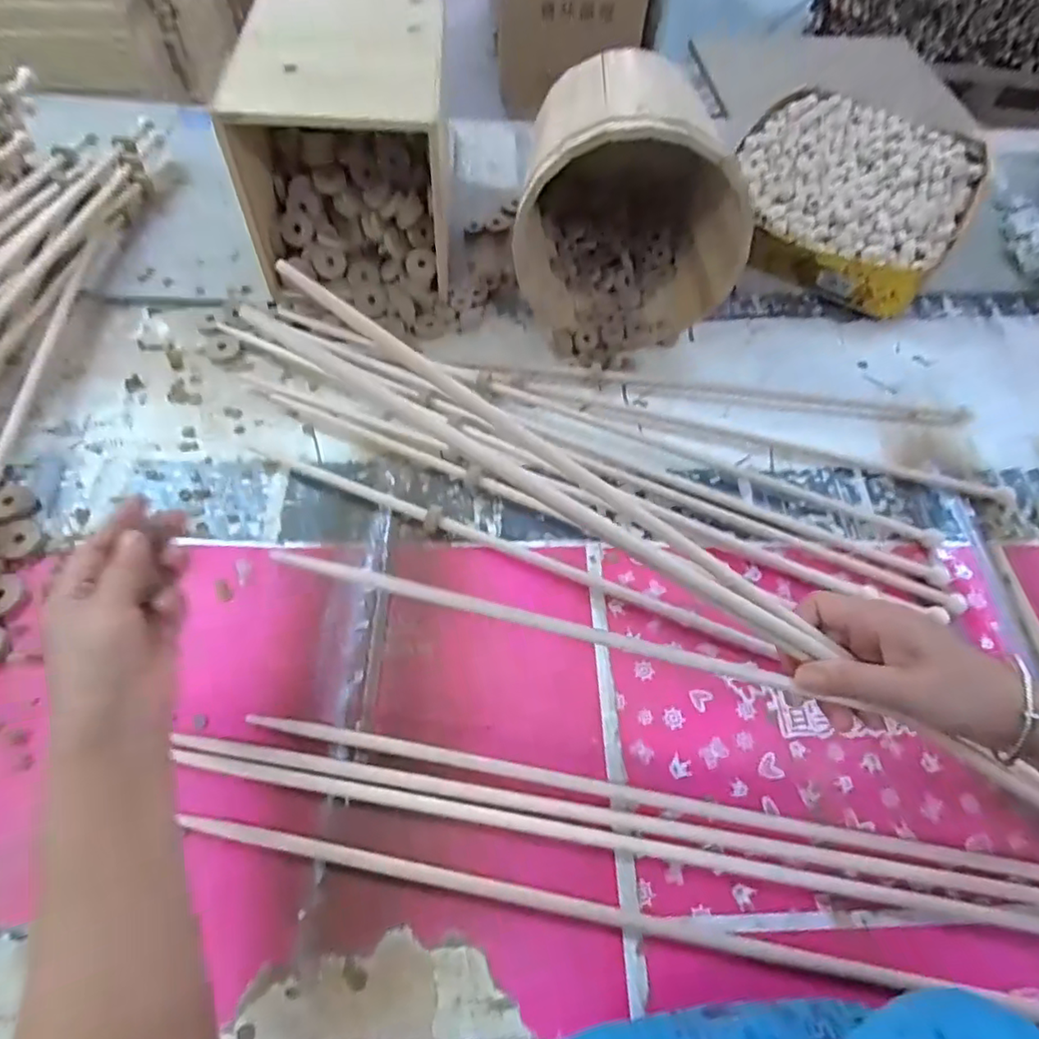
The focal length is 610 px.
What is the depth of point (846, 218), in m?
0.773
